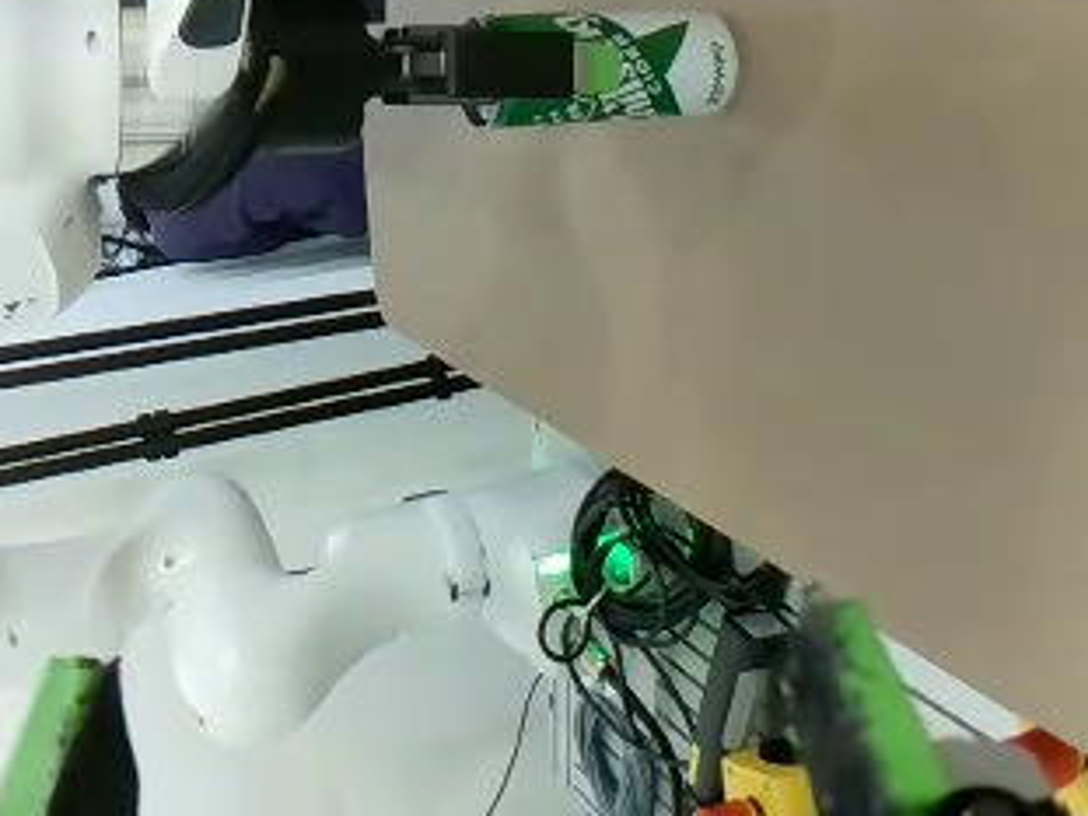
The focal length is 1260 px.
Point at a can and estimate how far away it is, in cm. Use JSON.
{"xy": [641, 64], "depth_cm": 56.9}
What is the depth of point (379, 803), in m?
1.734
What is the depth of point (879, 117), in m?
0.518
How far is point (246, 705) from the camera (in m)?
0.908
